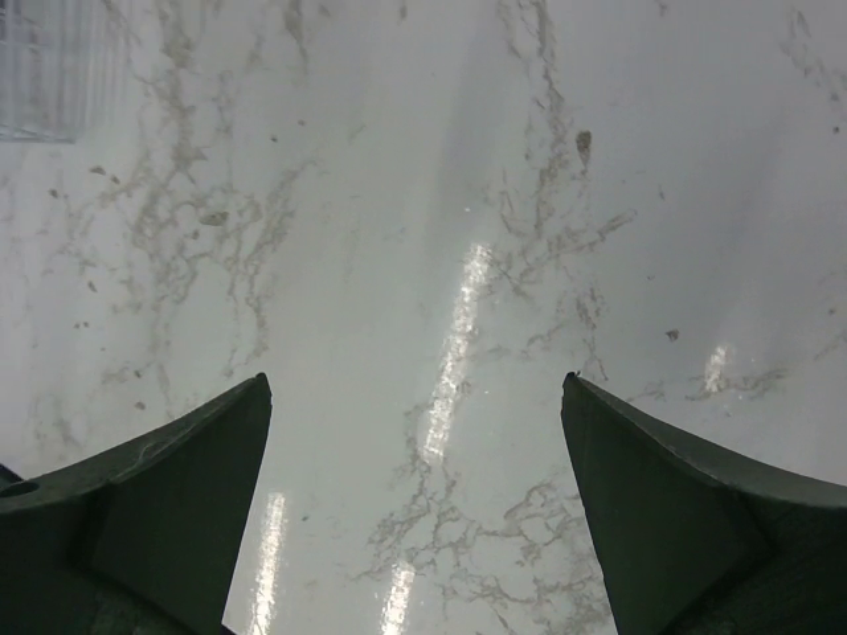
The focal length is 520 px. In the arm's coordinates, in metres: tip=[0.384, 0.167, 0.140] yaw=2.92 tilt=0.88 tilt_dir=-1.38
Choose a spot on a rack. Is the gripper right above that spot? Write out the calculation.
Rack: pixel (46, 66)
Where the gripper would land: (524, 341)
Error right in the image ≈ -0.382 m
Error up in the image ≈ 0.201 m
Image right, in the arm's axes = (cos(yaw), sin(yaw)) = (cos(2.92), sin(2.92)) = (-0.976, 0.220)
Image up, in the arm's axes = (-sin(yaw), cos(yaw)) = (-0.220, -0.976)
Move = error right · image right + error up · image up = -0.382 · (-0.976, 0.220) + 0.201 · (-0.220, -0.976) = (0.329, -0.280) m
Target = tip + move = (0.384, 0.167) + (0.329, -0.280) = (0.713, -0.113) m
Distance to move = √(0.329² + (-0.280)²) = 0.432 m
Lined up (within 0.02 m)? 0.432 ≥ 0.02, so no
